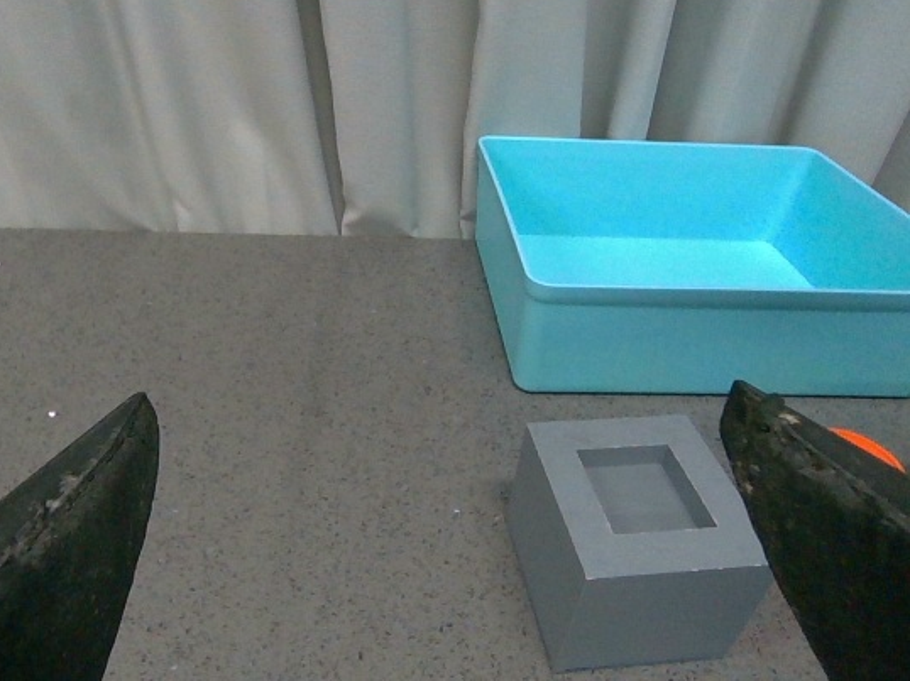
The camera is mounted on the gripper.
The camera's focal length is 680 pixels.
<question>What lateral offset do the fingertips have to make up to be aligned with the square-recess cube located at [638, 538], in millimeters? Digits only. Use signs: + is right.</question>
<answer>+110</answer>
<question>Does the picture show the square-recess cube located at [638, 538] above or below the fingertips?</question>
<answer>below</answer>
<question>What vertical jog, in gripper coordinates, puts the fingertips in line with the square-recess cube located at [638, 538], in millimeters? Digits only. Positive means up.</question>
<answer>-178</answer>
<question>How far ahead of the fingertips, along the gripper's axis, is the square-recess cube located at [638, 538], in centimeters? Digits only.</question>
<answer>12</answer>
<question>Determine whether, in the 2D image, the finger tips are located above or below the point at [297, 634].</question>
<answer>above</answer>
